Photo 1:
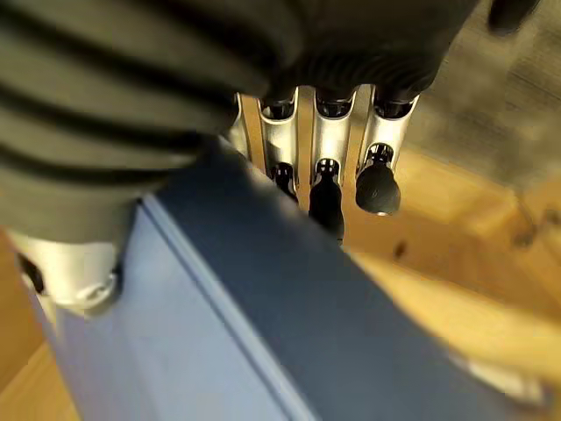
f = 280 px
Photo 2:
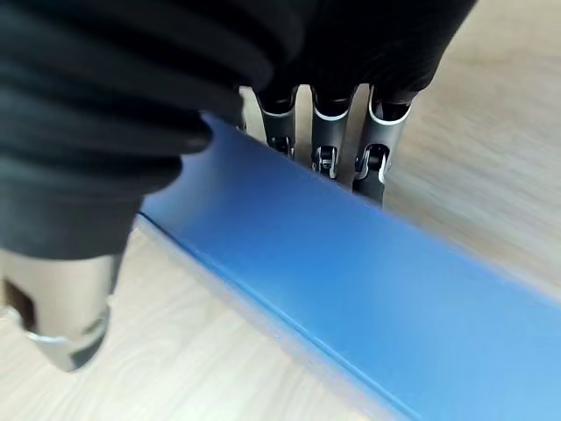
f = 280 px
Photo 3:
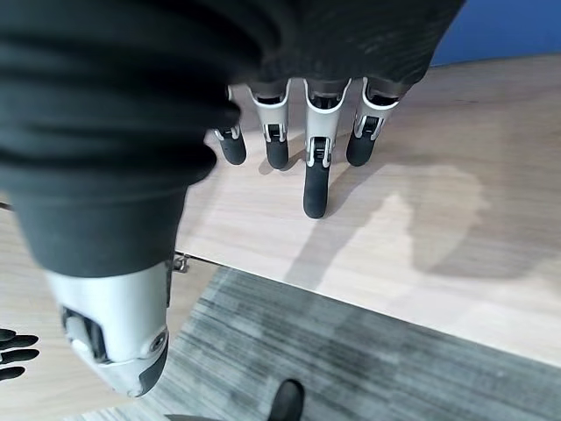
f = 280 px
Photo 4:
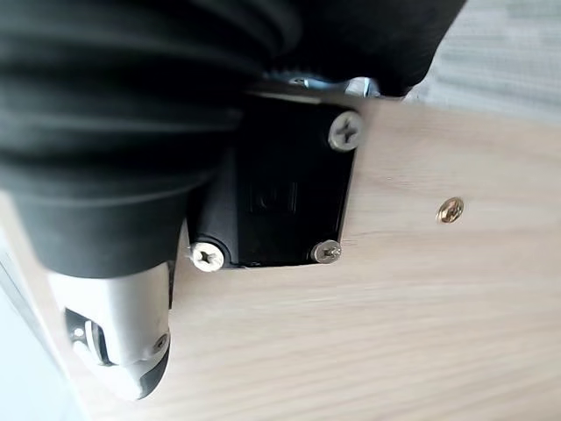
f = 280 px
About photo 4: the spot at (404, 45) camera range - 7cm
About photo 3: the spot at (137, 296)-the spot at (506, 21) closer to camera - the spot at (137, 296)
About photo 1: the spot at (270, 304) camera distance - 7cm
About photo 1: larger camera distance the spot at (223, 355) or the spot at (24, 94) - the spot at (223, 355)
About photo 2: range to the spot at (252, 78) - 6cm
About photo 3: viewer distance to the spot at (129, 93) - 4cm
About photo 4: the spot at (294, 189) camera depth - 8cm
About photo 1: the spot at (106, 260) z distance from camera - 8cm
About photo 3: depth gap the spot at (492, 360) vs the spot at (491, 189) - 36cm
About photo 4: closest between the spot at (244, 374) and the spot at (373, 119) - the spot at (373, 119)
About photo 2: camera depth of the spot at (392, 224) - 9cm
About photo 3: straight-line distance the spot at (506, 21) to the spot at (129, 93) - 12cm
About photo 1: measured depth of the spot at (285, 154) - 14cm
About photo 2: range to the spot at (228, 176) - 10cm
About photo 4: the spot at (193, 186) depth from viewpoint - 7cm
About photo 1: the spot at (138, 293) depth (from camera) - 9cm
